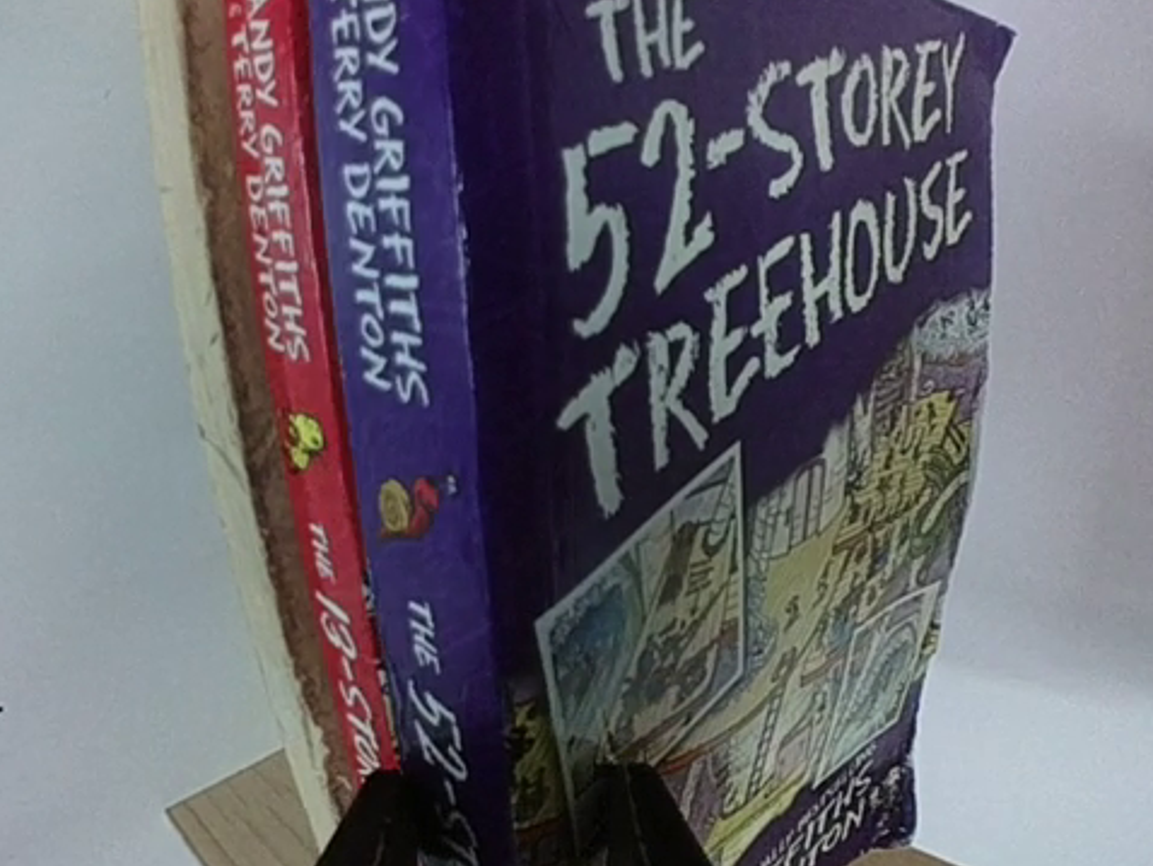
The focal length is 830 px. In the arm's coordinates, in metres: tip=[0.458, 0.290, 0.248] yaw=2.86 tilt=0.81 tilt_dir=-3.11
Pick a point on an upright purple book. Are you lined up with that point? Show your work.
Upright purple book: at (729, 338)
Going straight down, the gripper lands at: (513, 808)
Offset right in the picture ≈ 0.025 m
Offset up in the picture ≈ 0.056 m
Picture right, in the arm's axes = (cos(yaw), sin(yaw)) = (cos(2.86), sin(2.86)) = (-0.961, 0.278)
Picture up, in the arm's axes = (-sin(yaw), cos(yaw)) = (-0.278, -0.961)
Move = offset right · picture right + offset up · picture up = 0.025 · (-0.961, 0.278) + 0.056 · (-0.278, -0.961) = (-0.040, -0.047) m
Target = tip + move = (0.458, 0.290) + (-0.040, -0.047) = (0.418, 0.243) m
Length of the move = √((-0.040)² + (-0.047)²) = 0.062 m
Lined up (within 0.02 m)? 0.062 ≥ 0.02, so no
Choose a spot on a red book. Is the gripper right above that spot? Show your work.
Red book: at (283, 411)
Going straight down, the gripper lands at: (513, 808)
Offset right in the picture ≈ -0.010 m
Offset up in the picture ≈ 0.048 m
Picture right, in the arm's axes = (cos(yaw), sin(yaw)) = (cos(2.86), sin(2.86)) = (-0.961, 0.278)
Picture up, in the arm's axes = (-sin(yaw), cos(yaw)) = (-0.278, -0.961)
Move = offset right · picture right + offset up · picture up = -0.010 · (-0.961, 0.278) + 0.048 · (-0.278, -0.961) = (-0.004, -0.049) m
Target = tip + move = (0.458, 0.290) + (-0.004, -0.049) = (0.454, 0.241) m
Length of the move = √((-0.004)² + (-0.049)²) = 0.049 m
Lined up (within 0.02 m)? 0.049 ≥ 0.02, so no
